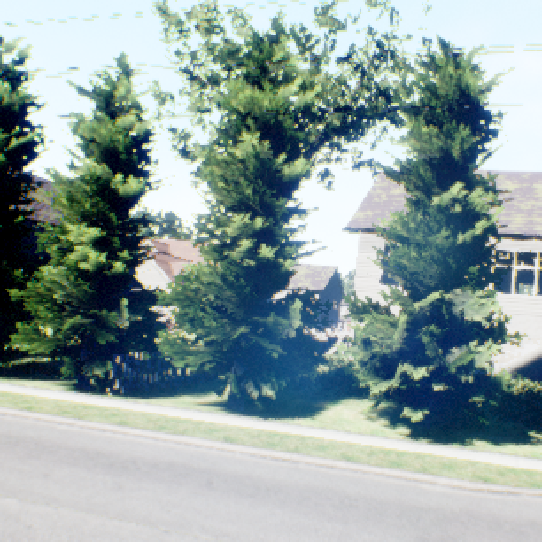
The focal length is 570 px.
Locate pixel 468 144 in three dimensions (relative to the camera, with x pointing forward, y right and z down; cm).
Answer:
(1444, 529, -335)

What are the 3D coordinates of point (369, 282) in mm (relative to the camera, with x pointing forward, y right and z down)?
(25777, 4687, 557)

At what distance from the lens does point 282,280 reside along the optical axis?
16705 mm

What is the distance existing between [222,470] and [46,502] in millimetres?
2986

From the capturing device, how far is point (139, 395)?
18.8 meters

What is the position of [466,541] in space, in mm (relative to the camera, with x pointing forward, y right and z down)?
(6948, 2570, 3536)

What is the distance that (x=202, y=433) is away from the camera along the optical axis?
12.8m

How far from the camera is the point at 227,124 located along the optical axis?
18290 mm

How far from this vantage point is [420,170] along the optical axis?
577 inches

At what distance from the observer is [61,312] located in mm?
18578

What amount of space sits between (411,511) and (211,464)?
385 cm

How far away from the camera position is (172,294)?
58.8 ft

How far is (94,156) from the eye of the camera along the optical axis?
19.7 m

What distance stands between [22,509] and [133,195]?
1304 centimetres

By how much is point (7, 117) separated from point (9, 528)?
1708 cm

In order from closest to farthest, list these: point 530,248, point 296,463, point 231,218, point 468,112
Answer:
point 296,463
point 468,112
point 231,218
point 530,248

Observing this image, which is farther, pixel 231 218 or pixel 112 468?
pixel 231 218

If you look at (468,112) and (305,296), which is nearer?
(468,112)

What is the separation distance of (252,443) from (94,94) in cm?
1326

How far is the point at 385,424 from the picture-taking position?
15.0 metres

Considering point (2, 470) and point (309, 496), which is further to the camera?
point (2, 470)

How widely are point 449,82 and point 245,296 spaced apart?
8.07m

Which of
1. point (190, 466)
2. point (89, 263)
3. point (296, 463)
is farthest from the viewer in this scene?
point (89, 263)
